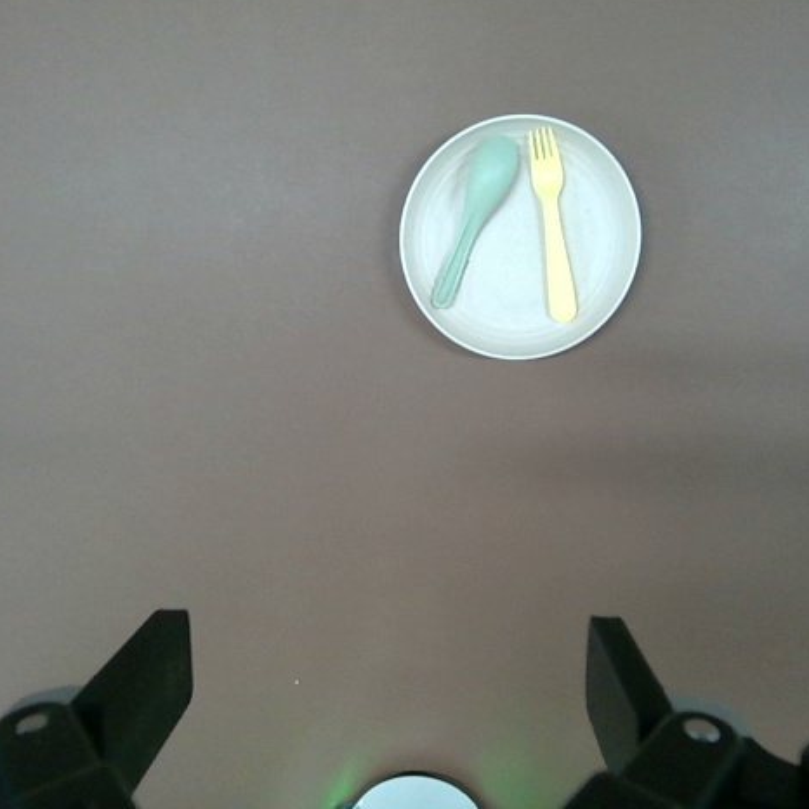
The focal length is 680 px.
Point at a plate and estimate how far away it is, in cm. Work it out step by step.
Pixel: (499, 318)
Opposite edges: (520, 115), (520, 358)
Apparent size = 358 - 115 = 243 px
True size ≈ 20.2 cm
Depth = focal length · true size / apparent size = 680 · 20.2 / 243 = 56.5 cm
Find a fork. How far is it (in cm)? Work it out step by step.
Pixel: (549, 179)
Opposite edges: (542, 127), (563, 322)
Apparent size = √((563 - 542)² + (322 - 127)²) = 196 px
True size ≈ 16.2 cm
Depth = focal length · true size / apparent size = 680 · 16.2 / 196 = 56.2 cm
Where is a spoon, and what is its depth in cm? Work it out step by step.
Pixel: (493, 165)
Opposite edges: (452, 305), (504, 135)
Apparent size = √((504 - 452)² + (305 - 135)²) = 178 px
True size ≈ 14.6 cm
Depth = focal length · true size / apparent size = 680 · 14.6 / 178 = 55.8 cm
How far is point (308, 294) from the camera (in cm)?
59.8
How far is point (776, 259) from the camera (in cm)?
57.2
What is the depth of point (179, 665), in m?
0.147
